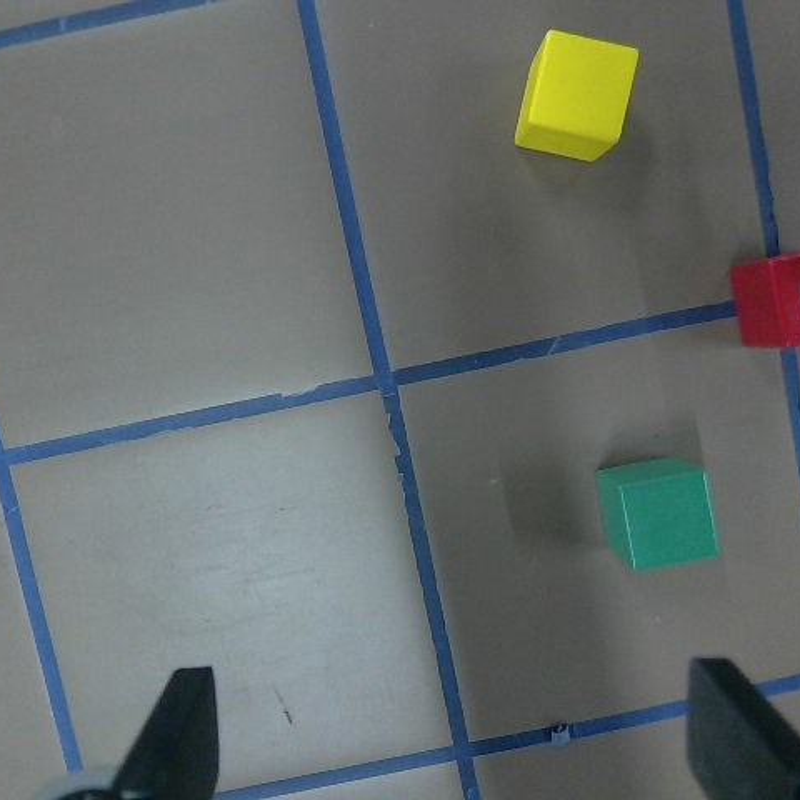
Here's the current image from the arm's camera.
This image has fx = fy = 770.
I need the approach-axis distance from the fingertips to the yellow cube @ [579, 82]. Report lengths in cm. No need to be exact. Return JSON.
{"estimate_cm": 26}

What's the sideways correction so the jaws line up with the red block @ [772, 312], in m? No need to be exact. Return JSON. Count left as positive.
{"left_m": -0.20}

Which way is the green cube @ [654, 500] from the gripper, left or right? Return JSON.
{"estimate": "right"}

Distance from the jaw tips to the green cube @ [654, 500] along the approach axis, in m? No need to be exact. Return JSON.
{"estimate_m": 0.26}

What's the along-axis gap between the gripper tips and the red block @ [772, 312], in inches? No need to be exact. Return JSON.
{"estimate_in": 11}

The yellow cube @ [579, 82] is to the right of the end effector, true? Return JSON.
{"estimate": true}

